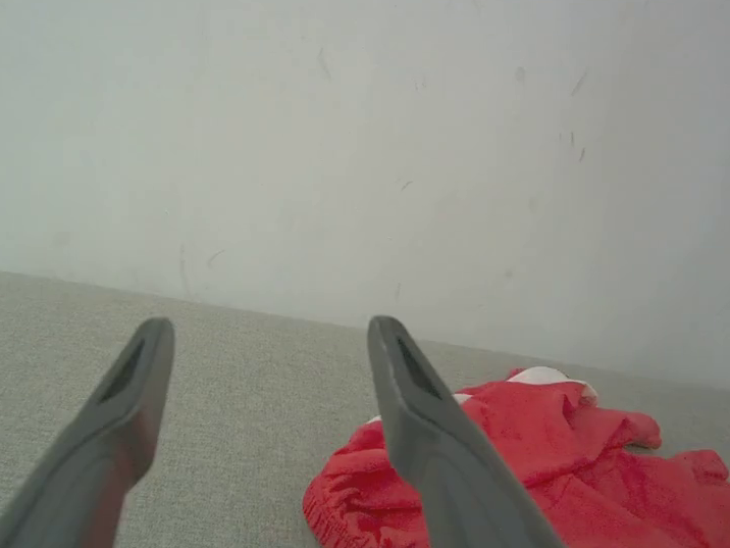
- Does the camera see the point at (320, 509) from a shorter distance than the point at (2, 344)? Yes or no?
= Yes.
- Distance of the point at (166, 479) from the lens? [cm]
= 24.9
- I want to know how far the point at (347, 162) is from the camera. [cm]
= 54.1
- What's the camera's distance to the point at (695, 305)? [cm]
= 69.1
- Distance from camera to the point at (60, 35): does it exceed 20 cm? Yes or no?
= Yes.
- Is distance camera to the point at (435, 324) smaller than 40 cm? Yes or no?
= No.
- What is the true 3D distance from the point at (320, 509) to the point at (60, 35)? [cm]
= 48.2
